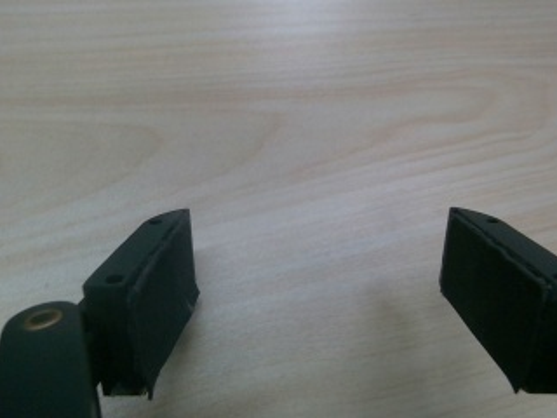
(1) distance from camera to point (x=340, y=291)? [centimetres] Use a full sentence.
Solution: Measured from the camera, point (x=340, y=291) is 11.6 cm away.
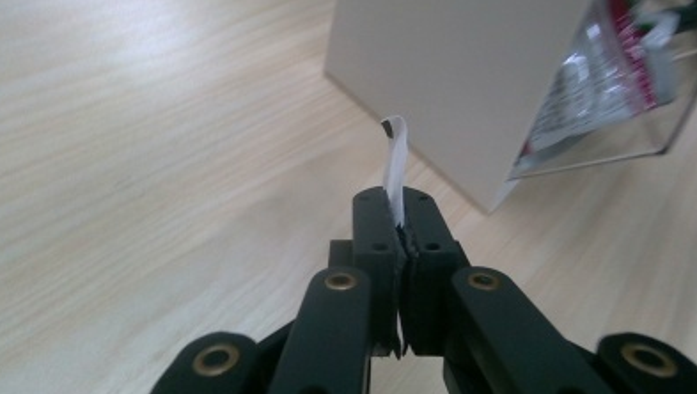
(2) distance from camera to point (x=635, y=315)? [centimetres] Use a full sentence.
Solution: Measured from the camera, point (x=635, y=315) is 18.7 cm away.
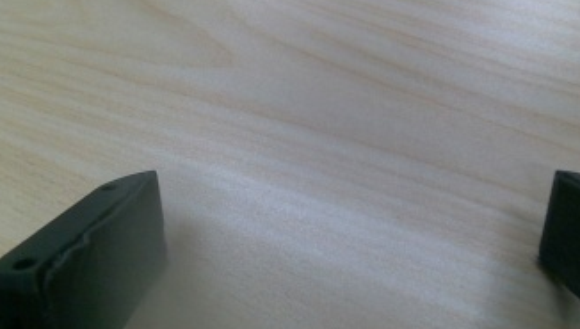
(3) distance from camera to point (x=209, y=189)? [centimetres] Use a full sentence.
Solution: Measured from the camera, point (x=209, y=189) is 10.9 cm away.
